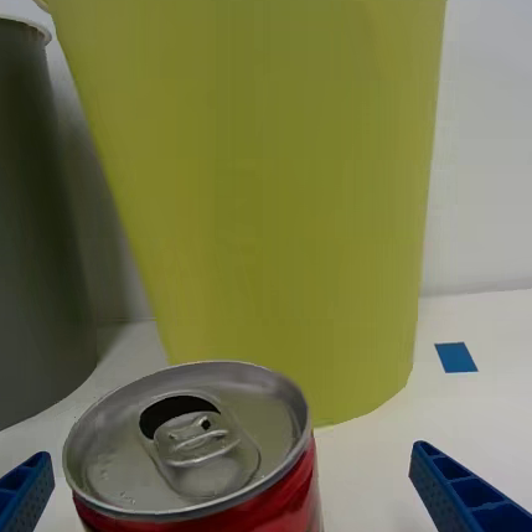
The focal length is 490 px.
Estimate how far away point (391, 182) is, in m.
0.219
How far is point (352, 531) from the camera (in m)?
0.199
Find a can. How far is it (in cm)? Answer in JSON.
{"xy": [203, 518], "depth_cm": 8.3}
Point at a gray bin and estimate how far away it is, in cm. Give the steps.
Position in the image: (14, 320)
Opposite edges: (16, 21), (16, 421)
Apparent span = 421 - 21 = 400 px
Actual span ~ 23.6 cm
Distance from the camera = focal length * actual span / apparent span = 490 * 23.6 / 400 = 28.9 cm
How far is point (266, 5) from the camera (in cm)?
17.2
